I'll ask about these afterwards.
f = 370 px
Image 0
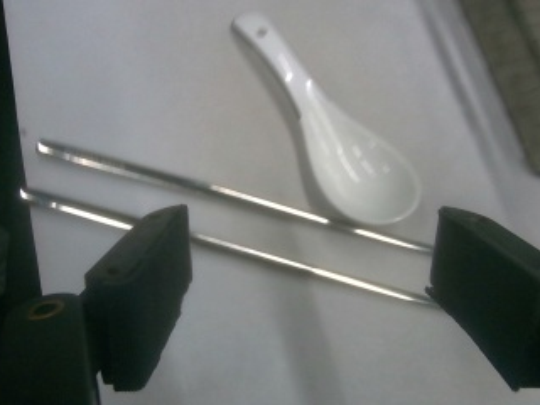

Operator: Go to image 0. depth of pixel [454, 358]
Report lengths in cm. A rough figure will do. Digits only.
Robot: 17
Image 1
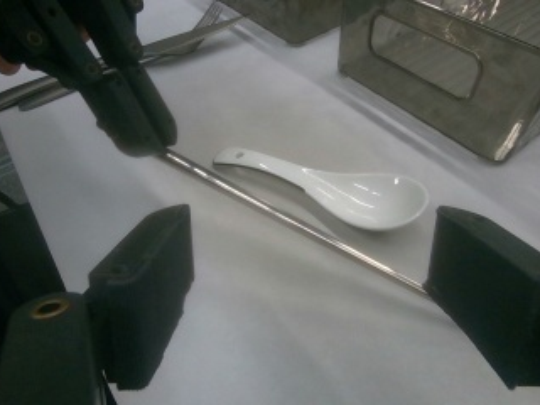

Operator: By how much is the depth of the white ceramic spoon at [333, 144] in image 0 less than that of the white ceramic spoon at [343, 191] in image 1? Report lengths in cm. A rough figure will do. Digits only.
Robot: 3
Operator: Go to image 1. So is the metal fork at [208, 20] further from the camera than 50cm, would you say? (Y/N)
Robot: N
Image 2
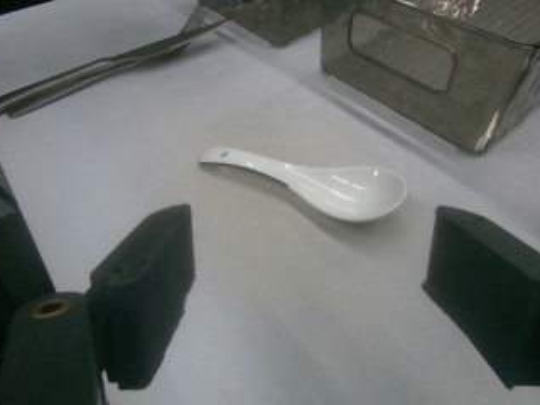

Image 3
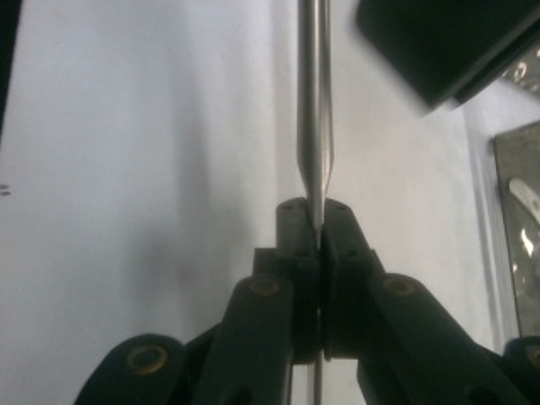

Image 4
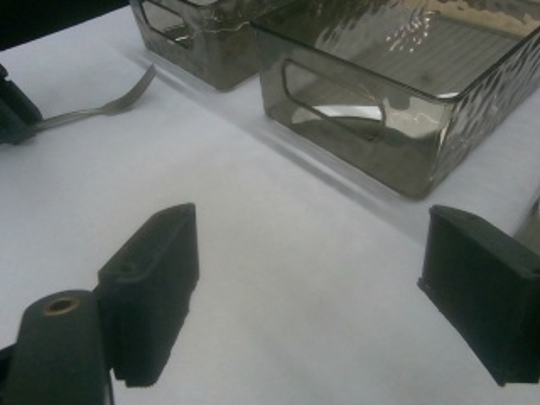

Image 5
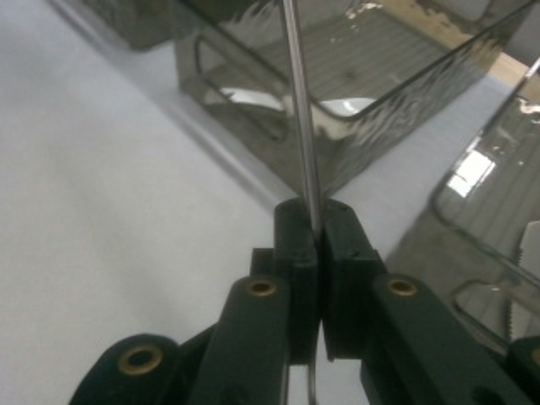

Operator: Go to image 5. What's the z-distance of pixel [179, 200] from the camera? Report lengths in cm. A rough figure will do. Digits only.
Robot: 23
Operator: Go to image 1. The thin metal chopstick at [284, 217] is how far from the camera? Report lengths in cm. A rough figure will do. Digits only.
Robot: 21
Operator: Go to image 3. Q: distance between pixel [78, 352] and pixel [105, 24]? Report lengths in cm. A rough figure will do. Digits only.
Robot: 9
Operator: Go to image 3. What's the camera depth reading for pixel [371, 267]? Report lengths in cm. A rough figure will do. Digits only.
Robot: 7
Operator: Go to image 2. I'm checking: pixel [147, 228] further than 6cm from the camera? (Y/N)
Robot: Y
